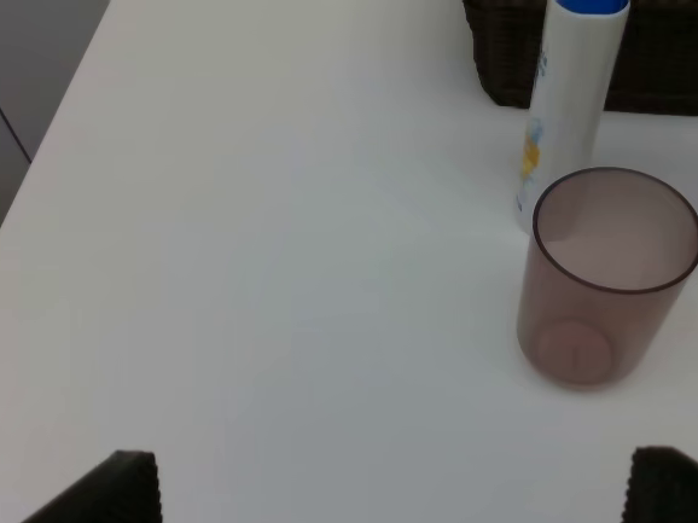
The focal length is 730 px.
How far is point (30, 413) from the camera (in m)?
0.389
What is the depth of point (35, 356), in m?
0.410
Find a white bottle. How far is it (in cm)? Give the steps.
Location: (583, 29)
Opposite edges: (531, 109), (597, 120)
Size in the image = √((597 - 531)² + (120 - 109)²) = 67 px
True size ≈ 3.5 cm
Depth = focal length × true size / size in the image = 730 × 3.5 / 67 = 38.1 cm
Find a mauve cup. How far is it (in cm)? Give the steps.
Location: (616, 247)
Opposite edges: (537, 367), (650, 176)
Size in the image = √((650 - 537)² + (367 - 176)²) = 222 px
True size ≈ 10.8 cm
Depth = focal length × true size / size in the image = 730 × 10.8 / 222 = 35.5 cm
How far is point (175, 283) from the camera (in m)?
0.435
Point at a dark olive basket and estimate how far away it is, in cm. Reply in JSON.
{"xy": [686, 57], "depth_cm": 45.6}
